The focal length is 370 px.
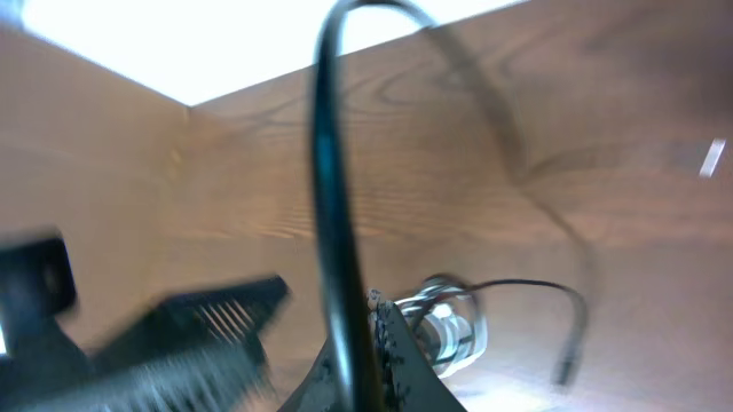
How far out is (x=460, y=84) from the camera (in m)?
0.553

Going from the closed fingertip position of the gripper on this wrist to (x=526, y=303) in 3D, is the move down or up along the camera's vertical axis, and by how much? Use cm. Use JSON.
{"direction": "down", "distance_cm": 8.4}

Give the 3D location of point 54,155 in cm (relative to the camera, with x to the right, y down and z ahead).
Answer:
(-62.6, -9.9, 74.6)

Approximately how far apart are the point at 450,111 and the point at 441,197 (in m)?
0.131

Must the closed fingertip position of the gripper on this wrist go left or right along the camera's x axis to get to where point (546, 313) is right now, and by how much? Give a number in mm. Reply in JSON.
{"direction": "right", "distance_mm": 212}

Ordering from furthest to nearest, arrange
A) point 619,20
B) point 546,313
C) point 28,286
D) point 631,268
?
1. point 619,20
2. point 546,313
3. point 631,268
4. point 28,286

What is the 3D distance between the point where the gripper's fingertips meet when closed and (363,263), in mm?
484

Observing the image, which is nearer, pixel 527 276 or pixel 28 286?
pixel 28 286

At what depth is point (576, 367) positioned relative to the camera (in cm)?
39.7

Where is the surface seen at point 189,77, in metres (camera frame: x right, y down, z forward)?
(-0.398, -0.292, 0.849)

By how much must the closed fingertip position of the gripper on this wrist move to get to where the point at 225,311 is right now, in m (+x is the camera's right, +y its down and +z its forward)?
(-0.081, 0.029, 0.124)

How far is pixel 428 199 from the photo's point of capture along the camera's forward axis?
1.770ft

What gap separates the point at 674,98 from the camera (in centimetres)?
40.3

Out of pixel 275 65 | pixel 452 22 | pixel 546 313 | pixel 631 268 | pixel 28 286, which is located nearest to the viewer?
pixel 28 286

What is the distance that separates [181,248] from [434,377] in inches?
35.86

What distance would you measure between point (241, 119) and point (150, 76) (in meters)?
0.244

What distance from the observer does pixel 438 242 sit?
0.517 m

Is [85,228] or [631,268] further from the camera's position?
[85,228]

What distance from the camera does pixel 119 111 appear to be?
851mm

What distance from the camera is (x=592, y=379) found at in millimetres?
388

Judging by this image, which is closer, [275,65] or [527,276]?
[527,276]

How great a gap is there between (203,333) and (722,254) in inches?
18.17

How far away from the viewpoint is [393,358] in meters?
0.071

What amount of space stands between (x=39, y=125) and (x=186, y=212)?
32.0cm

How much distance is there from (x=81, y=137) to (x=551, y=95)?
35.42 inches

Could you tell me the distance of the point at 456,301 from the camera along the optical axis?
484mm

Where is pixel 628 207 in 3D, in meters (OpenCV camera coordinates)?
(0.291, 0.004, 0.404)
